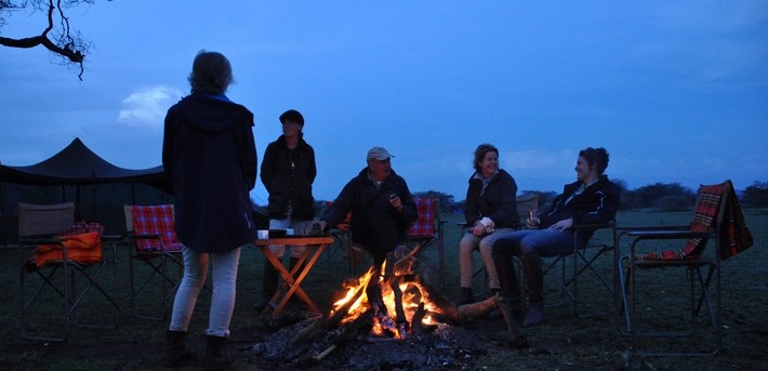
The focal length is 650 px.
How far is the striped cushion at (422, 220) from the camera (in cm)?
624.2
